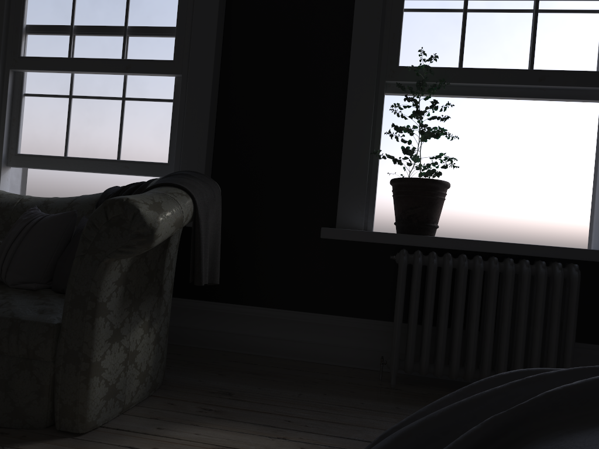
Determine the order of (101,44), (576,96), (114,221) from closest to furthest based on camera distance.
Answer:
(114,221)
(576,96)
(101,44)

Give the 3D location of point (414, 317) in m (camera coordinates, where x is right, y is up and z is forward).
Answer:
(0.68, -0.48, 3.05)

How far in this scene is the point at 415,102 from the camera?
3.14m

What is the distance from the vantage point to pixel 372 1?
3373 millimetres

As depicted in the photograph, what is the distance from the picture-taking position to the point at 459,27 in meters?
3.33

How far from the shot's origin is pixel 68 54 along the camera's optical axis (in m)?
3.80

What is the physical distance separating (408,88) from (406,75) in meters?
0.19

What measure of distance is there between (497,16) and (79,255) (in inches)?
113

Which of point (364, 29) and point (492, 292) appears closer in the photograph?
point (492, 292)

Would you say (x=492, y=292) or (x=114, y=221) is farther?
(x=492, y=292)

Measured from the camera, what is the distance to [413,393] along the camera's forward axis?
2972 millimetres

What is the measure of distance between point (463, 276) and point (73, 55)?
314 centimetres

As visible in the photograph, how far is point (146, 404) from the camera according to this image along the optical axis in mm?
2431

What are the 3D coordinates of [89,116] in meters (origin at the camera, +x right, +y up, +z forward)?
(-1.55, 0.88, 3.83)

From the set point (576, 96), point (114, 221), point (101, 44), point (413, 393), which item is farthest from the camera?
point (101, 44)

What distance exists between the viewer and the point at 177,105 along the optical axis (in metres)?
3.69

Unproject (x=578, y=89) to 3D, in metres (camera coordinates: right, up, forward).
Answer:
(1.73, 0.90, 3.21)

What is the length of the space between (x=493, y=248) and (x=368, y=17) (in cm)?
168

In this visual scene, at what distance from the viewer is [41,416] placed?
2.05 metres

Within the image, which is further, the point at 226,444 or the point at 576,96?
the point at 576,96

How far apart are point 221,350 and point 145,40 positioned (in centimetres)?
227

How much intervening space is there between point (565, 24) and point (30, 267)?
11.2ft

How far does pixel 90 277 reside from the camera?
6.59 feet
